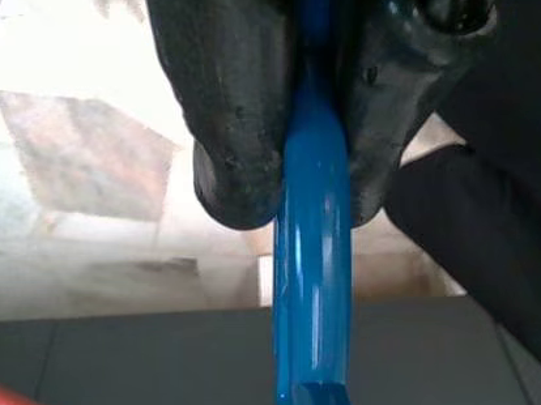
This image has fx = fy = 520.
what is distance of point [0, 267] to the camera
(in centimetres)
109.9 cm
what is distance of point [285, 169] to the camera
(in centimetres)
6.9 cm
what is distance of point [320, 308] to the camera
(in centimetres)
6.6 cm
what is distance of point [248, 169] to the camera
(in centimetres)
7.3 cm
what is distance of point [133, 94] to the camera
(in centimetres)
86.1 cm
